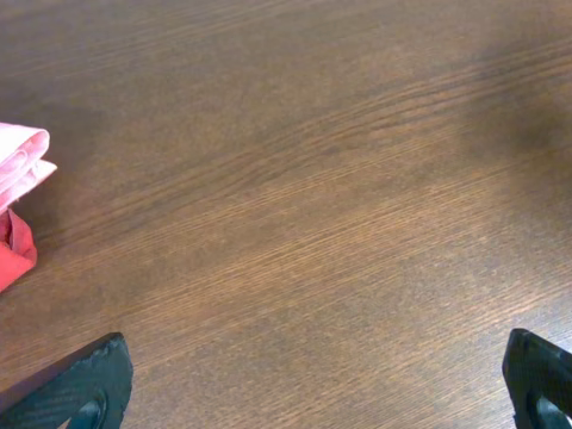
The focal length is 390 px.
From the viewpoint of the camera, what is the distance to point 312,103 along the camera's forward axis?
1.120 feet

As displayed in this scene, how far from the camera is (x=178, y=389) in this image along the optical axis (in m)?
0.26

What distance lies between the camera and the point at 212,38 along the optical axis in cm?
37.8

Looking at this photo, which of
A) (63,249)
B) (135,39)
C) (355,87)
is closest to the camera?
(63,249)

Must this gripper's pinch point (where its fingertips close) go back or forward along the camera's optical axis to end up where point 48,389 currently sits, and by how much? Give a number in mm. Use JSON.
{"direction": "back", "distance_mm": 24}

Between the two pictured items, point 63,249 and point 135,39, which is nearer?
point 63,249

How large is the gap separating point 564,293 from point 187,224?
0.934 feet

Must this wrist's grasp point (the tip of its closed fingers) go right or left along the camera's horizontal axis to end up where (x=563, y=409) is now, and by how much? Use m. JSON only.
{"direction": "right", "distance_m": 0.046}

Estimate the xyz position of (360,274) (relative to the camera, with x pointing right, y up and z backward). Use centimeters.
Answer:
(5.5, -4.4, -28.0)

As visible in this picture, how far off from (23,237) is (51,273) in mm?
32

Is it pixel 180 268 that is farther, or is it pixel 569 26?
pixel 569 26

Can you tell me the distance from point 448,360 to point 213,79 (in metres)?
0.30

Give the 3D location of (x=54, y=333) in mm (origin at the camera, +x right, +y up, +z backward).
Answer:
(-160, -83, -282)

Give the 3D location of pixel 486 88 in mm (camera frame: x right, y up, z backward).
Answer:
(182, 114, -334)

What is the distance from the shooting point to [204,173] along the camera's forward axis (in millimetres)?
322

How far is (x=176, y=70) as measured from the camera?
0.37 metres

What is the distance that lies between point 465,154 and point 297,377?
0.22 metres

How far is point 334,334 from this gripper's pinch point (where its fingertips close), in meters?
0.18

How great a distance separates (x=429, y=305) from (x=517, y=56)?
0.842 ft

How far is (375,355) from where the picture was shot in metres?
0.26

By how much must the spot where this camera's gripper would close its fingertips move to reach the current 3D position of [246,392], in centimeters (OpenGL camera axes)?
(-3.3, -8.3, -16.2)

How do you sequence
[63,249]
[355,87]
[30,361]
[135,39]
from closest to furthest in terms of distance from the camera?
[30,361]
[63,249]
[355,87]
[135,39]

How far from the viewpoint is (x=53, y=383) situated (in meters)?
0.07

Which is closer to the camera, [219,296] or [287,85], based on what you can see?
[219,296]

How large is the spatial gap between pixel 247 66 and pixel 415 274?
239 mm

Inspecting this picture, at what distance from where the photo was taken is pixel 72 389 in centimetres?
7.7

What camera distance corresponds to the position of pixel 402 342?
0.26 metres
